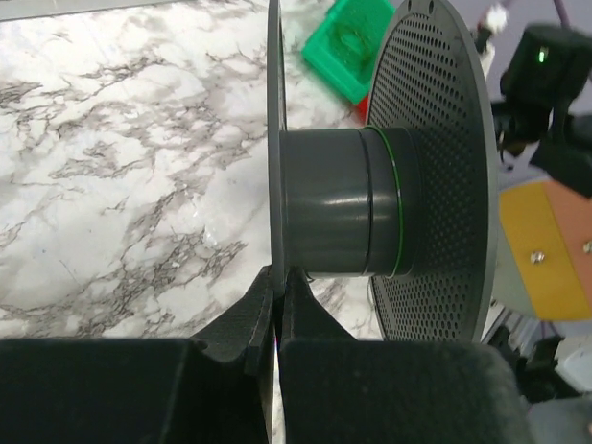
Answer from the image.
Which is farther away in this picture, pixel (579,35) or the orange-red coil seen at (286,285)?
Not in the image
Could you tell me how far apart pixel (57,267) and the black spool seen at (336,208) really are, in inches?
12.7in
